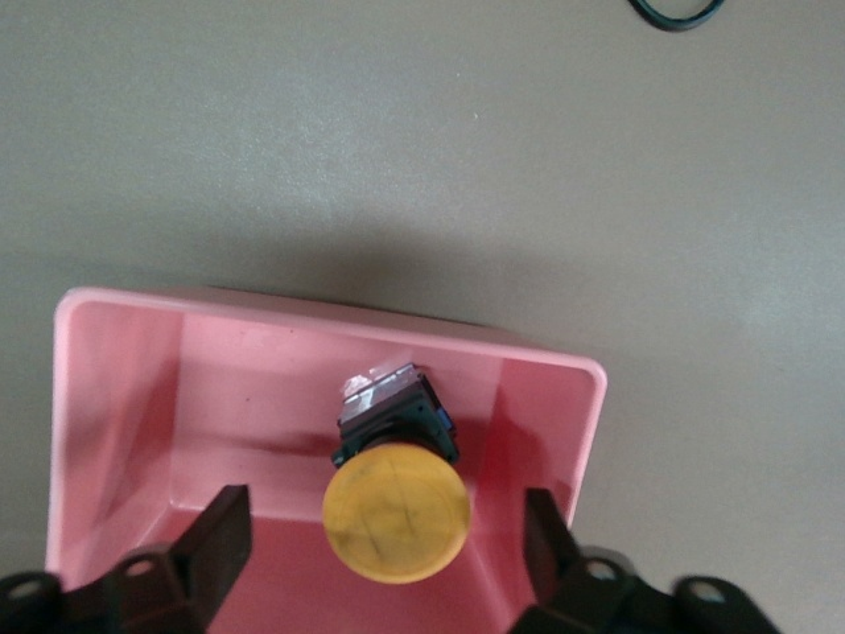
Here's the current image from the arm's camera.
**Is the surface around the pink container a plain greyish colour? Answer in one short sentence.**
Yes, the surface around it is a plain greyish colour.

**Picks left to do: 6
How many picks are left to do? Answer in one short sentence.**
There are 6 picks left to do.

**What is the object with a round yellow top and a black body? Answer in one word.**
Button

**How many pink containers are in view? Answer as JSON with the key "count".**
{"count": 1}

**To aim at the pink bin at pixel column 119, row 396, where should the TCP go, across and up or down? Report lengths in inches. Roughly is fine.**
3 inches left, then 2 inches up

